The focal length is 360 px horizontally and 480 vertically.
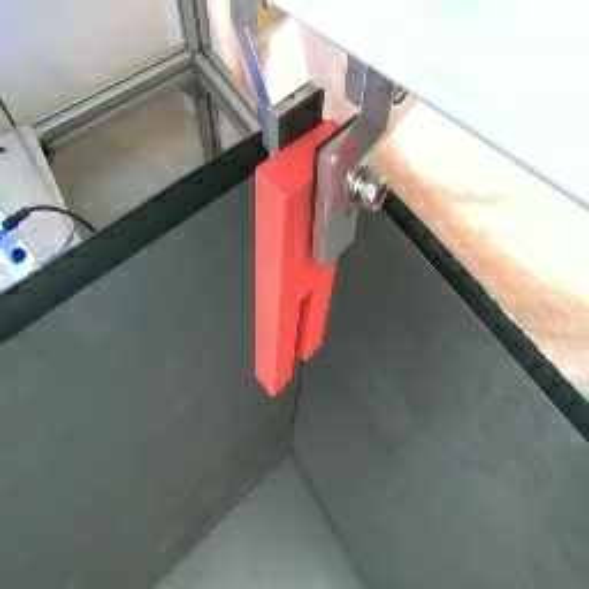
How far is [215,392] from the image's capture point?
13.16 inches

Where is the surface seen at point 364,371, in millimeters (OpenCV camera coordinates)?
(72, 52, 338)

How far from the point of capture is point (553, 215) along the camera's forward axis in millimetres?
303

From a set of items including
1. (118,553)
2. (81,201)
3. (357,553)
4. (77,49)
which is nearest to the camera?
(118,553)

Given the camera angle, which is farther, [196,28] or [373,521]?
[196,28]

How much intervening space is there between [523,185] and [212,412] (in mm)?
317

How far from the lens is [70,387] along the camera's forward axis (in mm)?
279

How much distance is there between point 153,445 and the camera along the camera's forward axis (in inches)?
12.38

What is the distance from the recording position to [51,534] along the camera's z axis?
287mm

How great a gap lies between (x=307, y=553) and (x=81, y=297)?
269mm

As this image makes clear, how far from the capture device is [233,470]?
1.165ft

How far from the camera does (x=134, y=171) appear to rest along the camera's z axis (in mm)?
851

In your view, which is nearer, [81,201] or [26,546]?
[26,546]

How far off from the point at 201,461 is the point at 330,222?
0.871 ft

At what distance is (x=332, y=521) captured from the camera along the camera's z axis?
1.187 feet

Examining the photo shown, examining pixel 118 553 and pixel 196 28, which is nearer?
pixel 118 553

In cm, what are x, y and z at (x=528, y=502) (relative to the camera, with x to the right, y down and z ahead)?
(17.9, 11.5, 26.6)

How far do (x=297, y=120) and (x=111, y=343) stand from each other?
8.87 inches

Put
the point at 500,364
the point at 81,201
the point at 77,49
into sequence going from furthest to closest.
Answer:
the point at 81,201 > the point at 77,49 > the point at 500,364

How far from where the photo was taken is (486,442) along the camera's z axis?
28.1 cm

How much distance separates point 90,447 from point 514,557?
13.27 inches

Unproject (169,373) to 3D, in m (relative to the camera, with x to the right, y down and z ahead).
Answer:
(-0.103, 0.050, 0.312)
